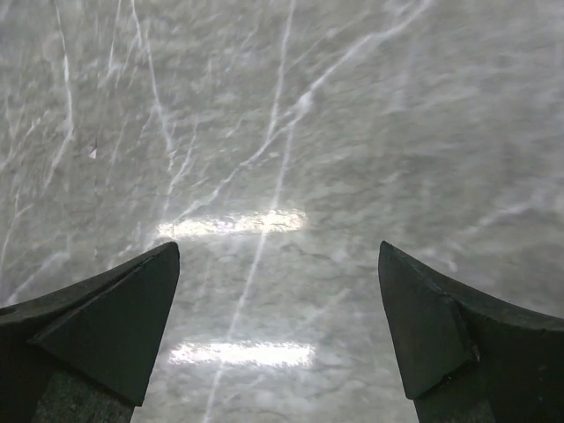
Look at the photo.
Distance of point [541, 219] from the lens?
~257 mm
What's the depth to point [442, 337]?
~85 mm
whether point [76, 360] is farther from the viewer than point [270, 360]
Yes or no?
no
